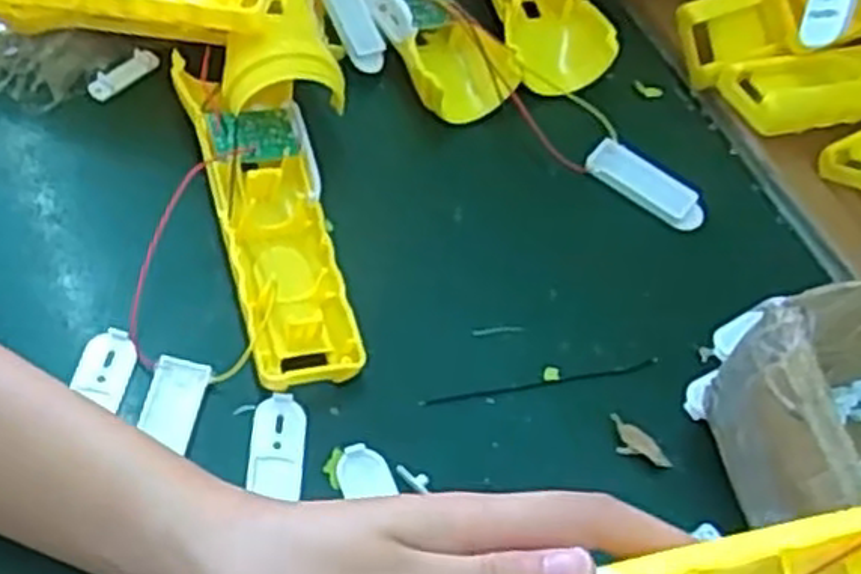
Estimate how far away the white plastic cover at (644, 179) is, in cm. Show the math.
Endpoints: (592, 151), (703, 223)
Actual span ≈ 6.2 cm
Span in the image = √((703 - 592)² + (223 - 151)²) = 132 px
Focal length ≈ 980 px
Depth = focal length · actual span / span in the image = 980 · 6.2 / 132 = 46.0 cm
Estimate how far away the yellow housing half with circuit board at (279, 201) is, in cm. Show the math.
Endpoints: (178, 53), (273, 390)
Actual span ≈ 14.5 cm
Span in the image = √((273 - 178)² + (390 - 53)²) = 350 px
Depth = focal length · actual span / span in the image = 980 · 14.5 / 350 = 40.6 cm
